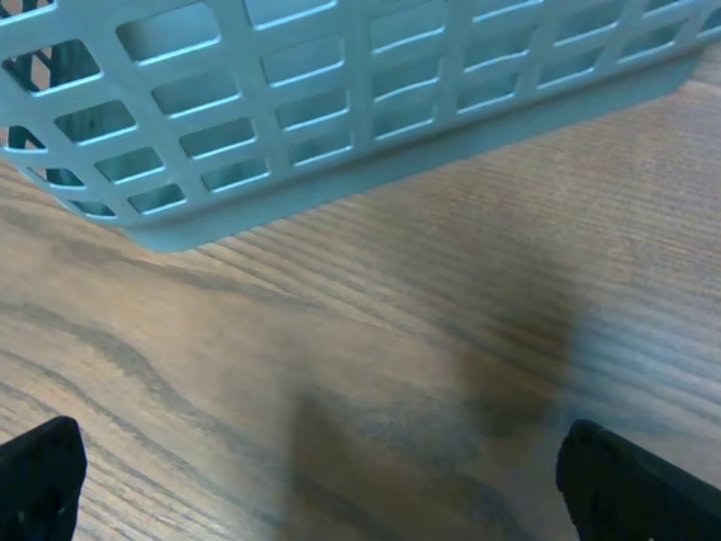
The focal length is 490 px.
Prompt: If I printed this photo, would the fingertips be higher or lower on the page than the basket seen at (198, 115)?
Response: The fingertips are lower in the photo.

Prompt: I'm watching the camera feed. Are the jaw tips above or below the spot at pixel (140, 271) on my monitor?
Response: The jaw tips appear below the spot at pixel (140, 271) in the image.

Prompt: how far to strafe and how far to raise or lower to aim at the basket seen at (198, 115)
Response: Along its own axes, the gripper should go toward the basket seen at (198, 115) by 1.5 inches left and 1.9 inches up.

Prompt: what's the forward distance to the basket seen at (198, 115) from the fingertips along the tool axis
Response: The fingertips would draw level with the basket seen at (198, 115) after a forward move of 3.8 inches.

